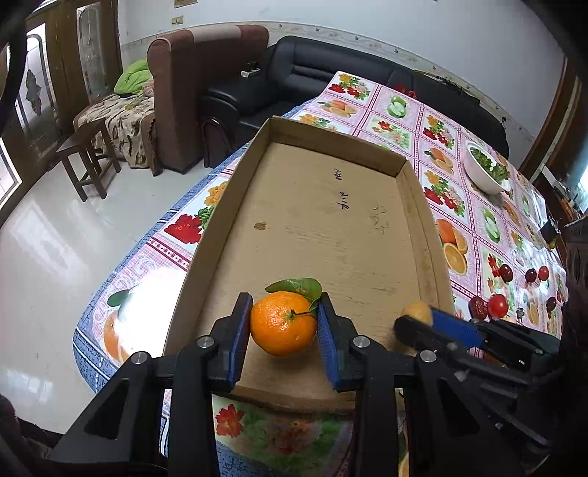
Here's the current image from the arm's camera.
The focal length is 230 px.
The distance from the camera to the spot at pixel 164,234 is 19.3 centimetres.
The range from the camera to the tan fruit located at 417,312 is 13.2 centimetres.
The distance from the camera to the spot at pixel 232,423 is 11.2 centimetres.
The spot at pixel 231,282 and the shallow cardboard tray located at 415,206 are 22.5 centimetres apart.
